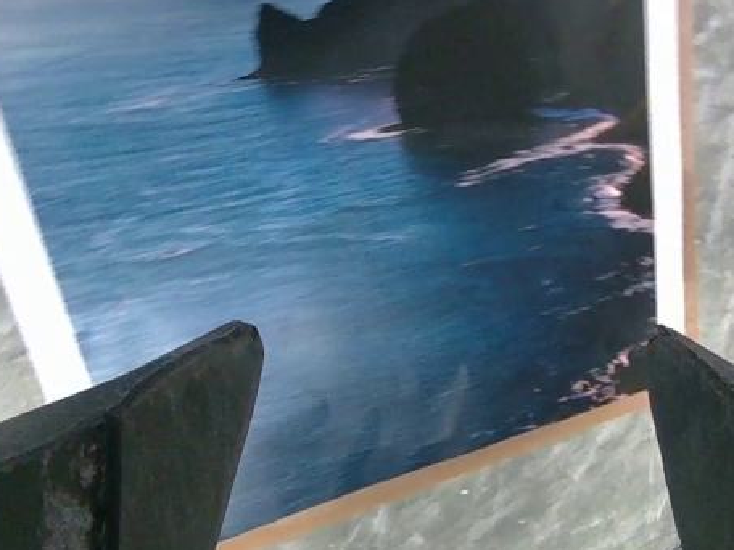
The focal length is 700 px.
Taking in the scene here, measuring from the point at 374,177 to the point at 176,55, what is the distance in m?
0.088

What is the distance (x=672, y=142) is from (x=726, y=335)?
0.130m

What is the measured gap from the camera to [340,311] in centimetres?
31.1

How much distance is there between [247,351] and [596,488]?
12.03 inches

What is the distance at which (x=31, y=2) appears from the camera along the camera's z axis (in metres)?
0.250

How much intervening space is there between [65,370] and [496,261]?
0.184m

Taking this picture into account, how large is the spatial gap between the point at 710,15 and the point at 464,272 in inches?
6.99

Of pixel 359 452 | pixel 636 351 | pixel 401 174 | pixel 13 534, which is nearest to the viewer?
pixel 13 534

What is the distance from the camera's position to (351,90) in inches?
11.13

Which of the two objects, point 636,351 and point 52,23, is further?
point 636,351

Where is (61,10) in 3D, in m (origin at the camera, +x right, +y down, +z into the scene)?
(-0.102, -0.091, 0.252)

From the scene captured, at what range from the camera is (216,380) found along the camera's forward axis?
132 mm

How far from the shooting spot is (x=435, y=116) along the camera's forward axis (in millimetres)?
294

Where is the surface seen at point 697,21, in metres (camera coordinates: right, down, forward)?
(0.162, -0.125, 0.316)

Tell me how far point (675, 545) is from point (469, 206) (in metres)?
0.278

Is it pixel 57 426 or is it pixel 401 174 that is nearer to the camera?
pixel 57 426

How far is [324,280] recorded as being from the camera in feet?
0.999

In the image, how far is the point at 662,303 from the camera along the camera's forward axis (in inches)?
13.93

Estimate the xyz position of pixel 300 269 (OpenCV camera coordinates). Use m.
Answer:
(-0.026, -0.003, 0.301)

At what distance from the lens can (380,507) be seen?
1.150ft

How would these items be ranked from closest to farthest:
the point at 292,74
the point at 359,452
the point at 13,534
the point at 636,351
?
the point at 13,534 → the point at 292,74 → the point at 359,452 → the point at 636,351

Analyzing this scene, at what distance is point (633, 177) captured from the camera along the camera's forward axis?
0.327 metres

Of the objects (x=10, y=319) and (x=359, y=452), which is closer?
(x=10, y=319)
